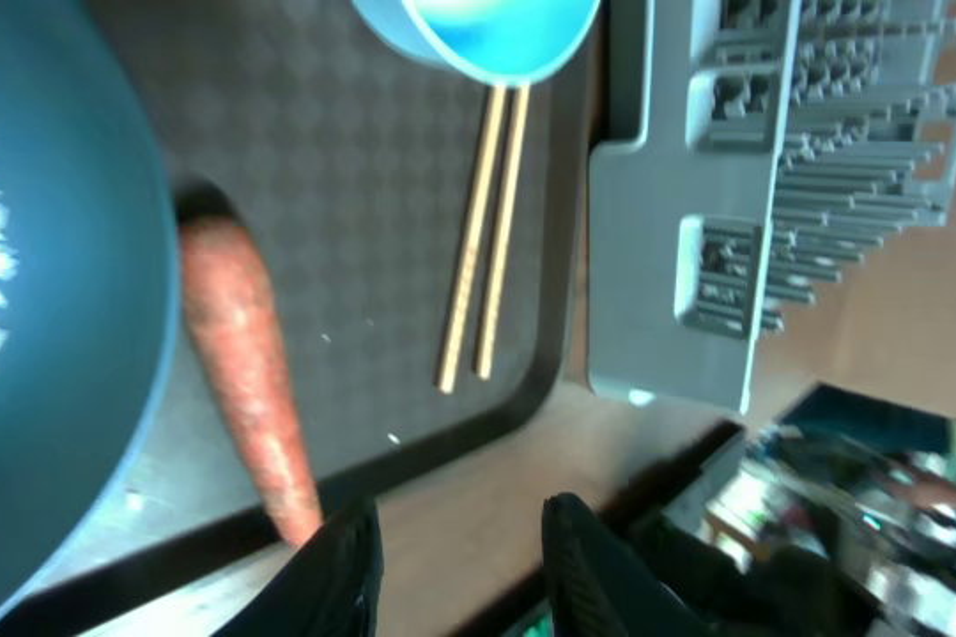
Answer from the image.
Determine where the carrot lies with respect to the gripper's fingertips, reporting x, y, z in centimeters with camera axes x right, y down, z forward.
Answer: (-7.2, -4.3, 8.4)
